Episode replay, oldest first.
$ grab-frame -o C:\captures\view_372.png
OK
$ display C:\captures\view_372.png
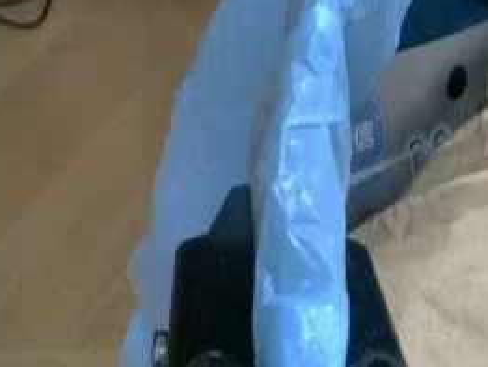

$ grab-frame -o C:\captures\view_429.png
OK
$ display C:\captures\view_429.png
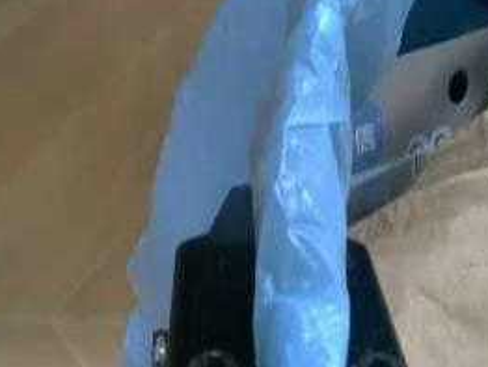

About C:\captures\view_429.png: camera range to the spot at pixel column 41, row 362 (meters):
0.735
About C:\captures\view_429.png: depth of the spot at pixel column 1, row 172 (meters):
0.794
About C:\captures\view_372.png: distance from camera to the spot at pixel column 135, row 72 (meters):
0.933
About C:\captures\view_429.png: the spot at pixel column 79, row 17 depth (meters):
0.897
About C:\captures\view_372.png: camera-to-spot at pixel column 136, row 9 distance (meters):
0.970
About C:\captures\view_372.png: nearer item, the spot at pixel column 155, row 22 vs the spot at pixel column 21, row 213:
spot at pixel column 21, row 213
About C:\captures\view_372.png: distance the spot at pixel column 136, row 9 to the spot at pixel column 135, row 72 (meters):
0.087
